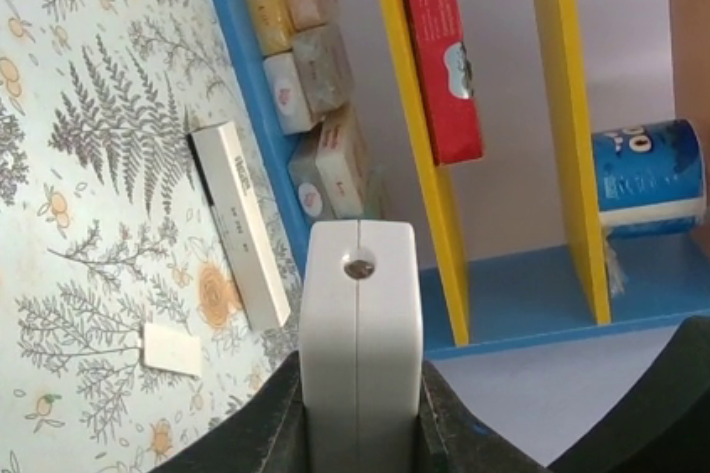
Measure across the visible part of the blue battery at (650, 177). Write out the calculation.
True span ≈ 10.0 cm
Endpoints: (645, 126), (657, 233)
Span in pixels = sqrt((657 - 645)^2 + (233 - 126)^2) = 108 px
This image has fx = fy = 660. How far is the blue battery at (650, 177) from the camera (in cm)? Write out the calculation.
Distance = focal length * true span / span in pixels = 660 * 10.0 / 108 = 61.1 cm
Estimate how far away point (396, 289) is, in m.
0.107
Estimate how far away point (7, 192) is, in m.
0.271
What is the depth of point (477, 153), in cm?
59.1
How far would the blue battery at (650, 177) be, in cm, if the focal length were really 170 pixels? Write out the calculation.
Distance = focal length * true span / span in pixels = 170 * 10.0 / 108 = 15.7 cm
